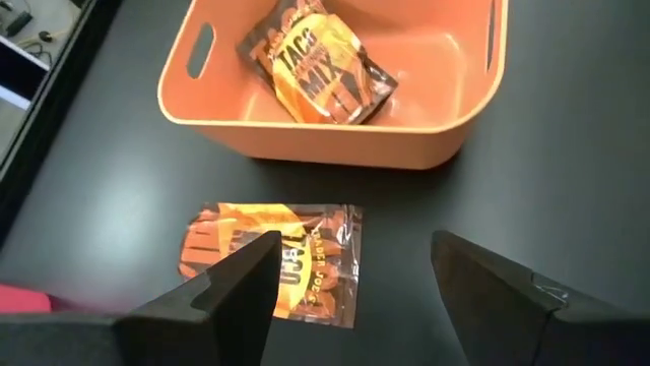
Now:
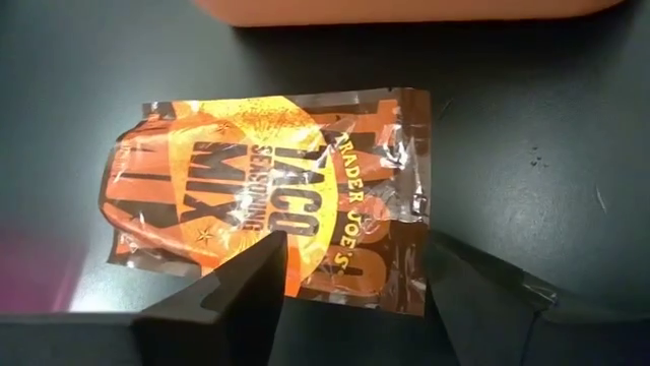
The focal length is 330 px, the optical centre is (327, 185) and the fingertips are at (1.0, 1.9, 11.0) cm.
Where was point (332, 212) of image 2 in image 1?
[308, 272]
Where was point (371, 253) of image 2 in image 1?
[327, 294]
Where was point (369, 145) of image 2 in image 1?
[329, 235]
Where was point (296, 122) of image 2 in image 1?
[289, 220]
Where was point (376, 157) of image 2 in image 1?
[332, 242]
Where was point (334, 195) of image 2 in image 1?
[309, 262]
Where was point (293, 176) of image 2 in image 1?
[287, 251]
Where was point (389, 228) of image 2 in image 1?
[337, 281]
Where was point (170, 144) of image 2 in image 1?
[218, 230]
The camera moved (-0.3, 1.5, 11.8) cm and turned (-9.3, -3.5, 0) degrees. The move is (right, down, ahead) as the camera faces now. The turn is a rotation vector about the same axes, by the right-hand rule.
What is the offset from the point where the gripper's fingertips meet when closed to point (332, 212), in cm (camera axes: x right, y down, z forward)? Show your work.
Same point in image 1: (308, 272)
Lens distortion: small
Without the rotation = (308, 272) rotated by (9.3, 3.5, 0) degrees = (328, 216)
Disparity in x = 328 - 332 = -4 px, too small to triangulate
Depth ≈ 10.1 cm
Right of the camera = (x - centre x) * depth / focal length = (332 - 327) * 10.1 / 330 = 0.2 cm
Down from the camera = (y - centre y) * depth / focal length = (212 - 185) * 10.1 / 330 = 0.8 cm
From the fingertips = (right, down, depth) - fingertips = (0.2, 0.8, 10.1) - (1.0, 1.9, 11.0) = (-0.8, -1.1, -0.9) cm
If I closed now, would that point be between the fingertips? maybe
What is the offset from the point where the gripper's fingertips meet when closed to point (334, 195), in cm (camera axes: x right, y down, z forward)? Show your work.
Same point in image 1: (309, 262)
Lens distortion: small, but the parallax is too slight for a reliable depth
Depth ≈ 10.2 cm
Right of the camera = (x - centre x) * depth / focal length = (334 - 327) * 10.2 / 330 = 0.2 cm
Down from the camera = (y - centre y) * depth / focal length = (195 - 185) * 10.2 / 330 = 0.3 cm
From the fingertips = (right, down, depth) - fingertips = (0.2, 0.3, 10.2) - (1.0, 1.9, 11.0) = (-0.8, -1.6, -0.8) cm
If I closed now, would that point be between the fingertips? maybe
